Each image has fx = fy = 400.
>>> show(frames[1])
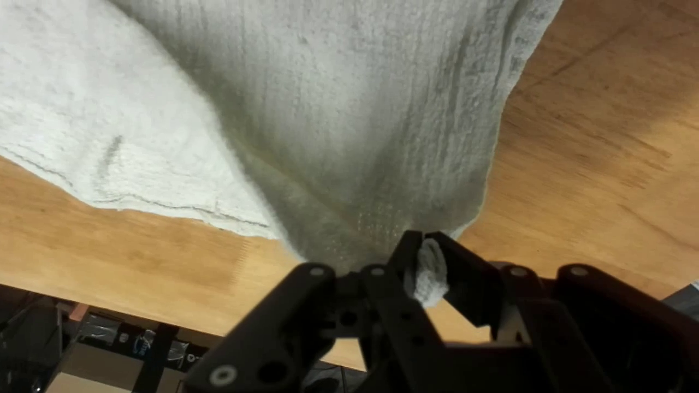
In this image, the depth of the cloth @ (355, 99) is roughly 17.1 cm.
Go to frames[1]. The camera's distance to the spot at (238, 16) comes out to 15.4 cm.
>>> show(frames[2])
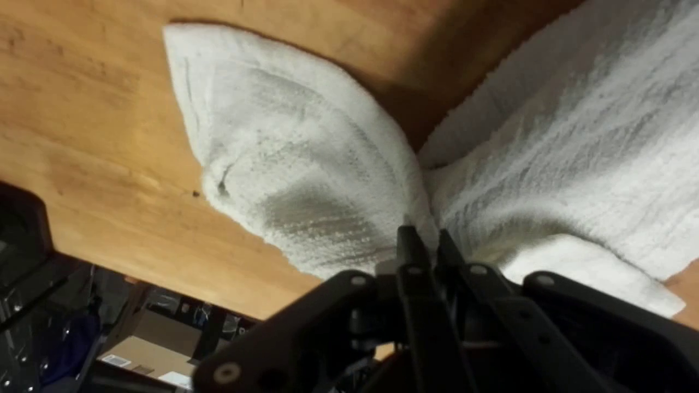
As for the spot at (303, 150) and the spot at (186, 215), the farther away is the spot at (186, 215).
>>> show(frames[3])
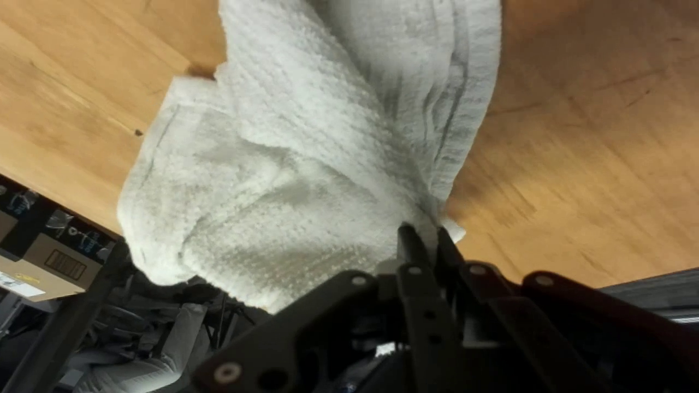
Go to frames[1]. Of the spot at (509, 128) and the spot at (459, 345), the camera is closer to the spot at (459, 345).
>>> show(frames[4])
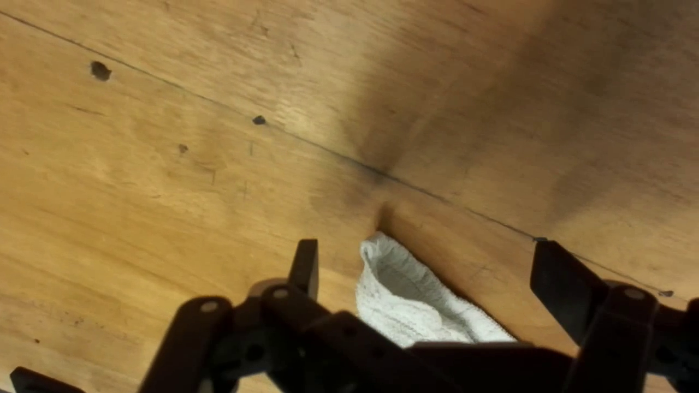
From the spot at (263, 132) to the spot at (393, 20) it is 7.6 cm.
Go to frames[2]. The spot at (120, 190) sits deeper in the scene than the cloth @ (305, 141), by 7.3 cm.
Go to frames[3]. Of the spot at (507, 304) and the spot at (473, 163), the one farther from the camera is the spot at (473, 163).
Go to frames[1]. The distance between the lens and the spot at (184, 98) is 17.7 cm.
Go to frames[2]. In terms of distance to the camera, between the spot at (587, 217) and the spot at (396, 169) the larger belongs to the spot at (587, 217).
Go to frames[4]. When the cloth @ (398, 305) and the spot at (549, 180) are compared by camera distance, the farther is the cloth @ (398, 305).
